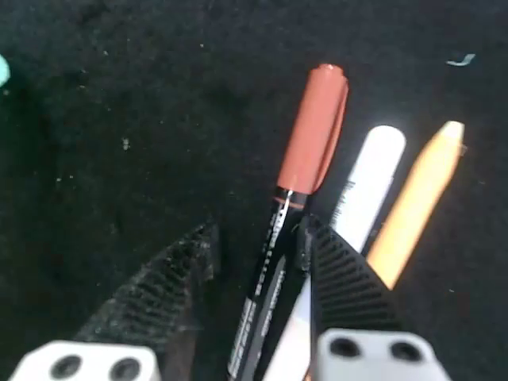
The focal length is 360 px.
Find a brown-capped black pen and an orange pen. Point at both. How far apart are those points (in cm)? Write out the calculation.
Brown-capped black pen: at (305, 151), depth ≈ 11.5 cm
Orange pen: at (417, 198), depth ≈ 12.5 cm
Difference in the image plane ≈ 4.3 cm
Depth difference = 12.5 - 11.5 = 1.0 cm
Straight-line distance = √(difference in the image plane² + depth difference²) = √(4.3² + 1.0²) = 4.4 cm
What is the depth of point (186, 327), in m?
0.09
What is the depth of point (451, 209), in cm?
13.3
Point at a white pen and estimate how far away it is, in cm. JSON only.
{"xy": [367, 178], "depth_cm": 12.2}
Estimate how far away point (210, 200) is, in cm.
12.4
